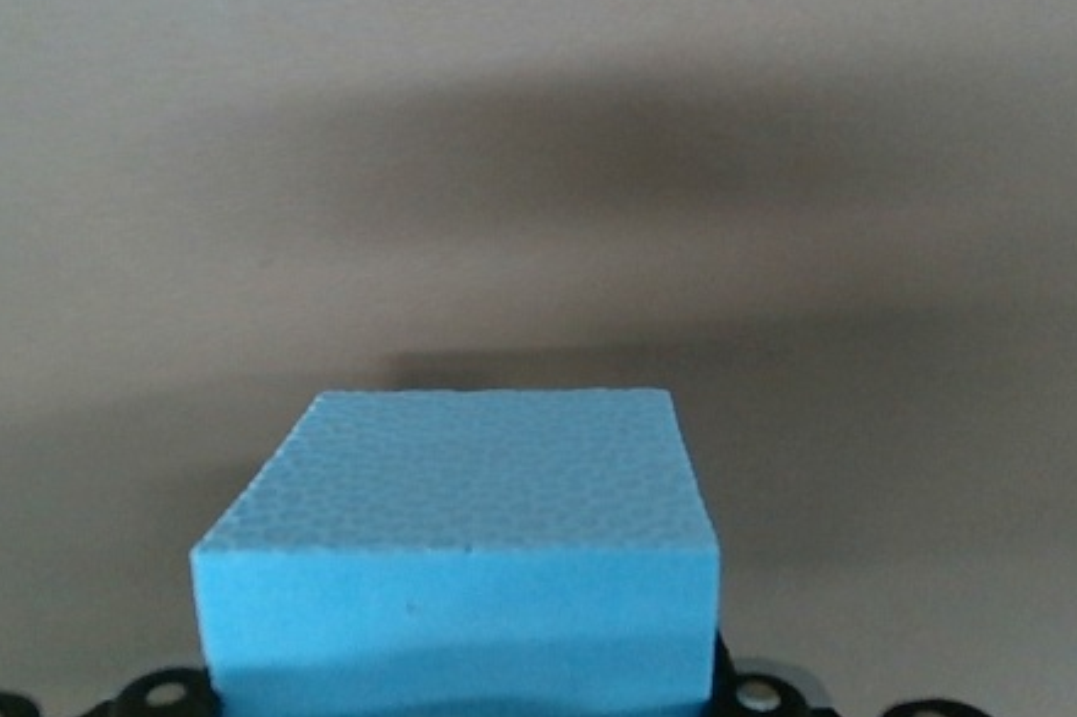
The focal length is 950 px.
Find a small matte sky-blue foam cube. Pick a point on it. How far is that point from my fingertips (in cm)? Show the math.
Where the fingertips would meet: pixel (489, 604), depth ≈ 16.4 cm
Small matte sky-blue foam cube: pixel (500, 546), depth ≈ 10.3 cm
Forward = object depth − fingertip depth = 10.3 − 16.4 = -6.1 cm
Right of the fingertips ≈ 0.5 cm
Down from the fingertips ≈ -2.9 cm
Distance = √(forward² + right² + down²) = √((-6.1)² + 0.5² + (-2.9)²) = 6.8 cm
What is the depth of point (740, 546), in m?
0.211
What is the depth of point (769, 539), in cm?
21.1
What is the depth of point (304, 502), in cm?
11.3
